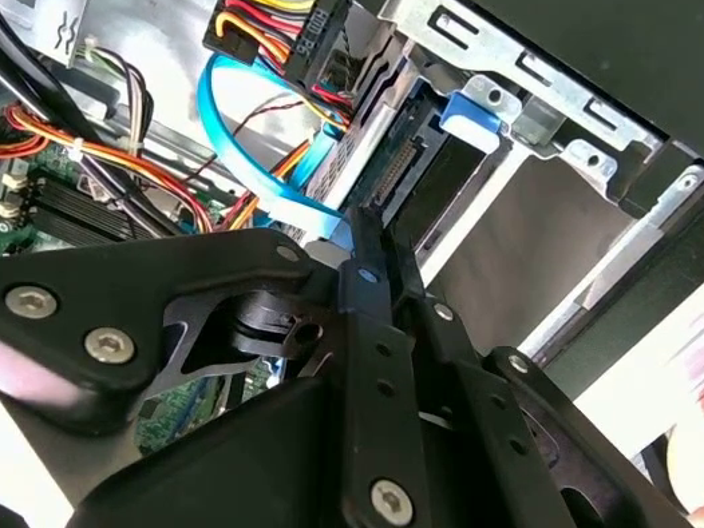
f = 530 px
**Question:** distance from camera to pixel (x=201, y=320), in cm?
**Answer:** The z-distance from the camera to pixel (x=201, y=320) is 9.7 cm.

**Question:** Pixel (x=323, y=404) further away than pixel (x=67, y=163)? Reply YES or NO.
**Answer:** NO

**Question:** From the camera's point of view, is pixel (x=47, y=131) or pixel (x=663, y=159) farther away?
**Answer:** Of pixel (x=663, y=159) and pixel (x=47, y=131), the more remote from the camera is pixel (x=47, y=131).

